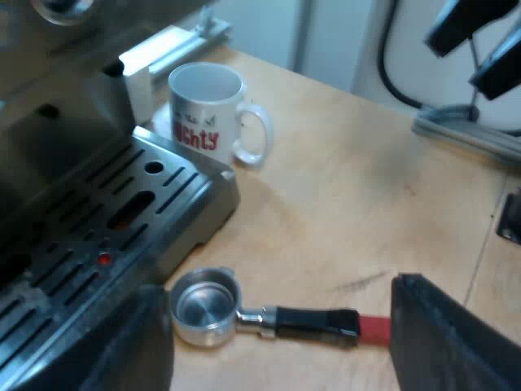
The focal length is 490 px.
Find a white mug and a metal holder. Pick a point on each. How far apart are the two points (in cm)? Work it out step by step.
White mug: pixel (210, 110), depth ≈ 51.0 cm
Metal holder: pixel (203, 305), depth ≈ 42.2 cm
Gap across the image ≈ 18.5 cm
Depth gap = 51.0 - 42.2 = 8.8 cm
Straight-line distance = sqrt(gap across the image^2 + depth gap^2) = sqrt(18.5^2 + 8.8^2) = 20.5 cm
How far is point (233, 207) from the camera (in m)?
0.509
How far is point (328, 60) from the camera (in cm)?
136.1
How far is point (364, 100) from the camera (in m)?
0.717
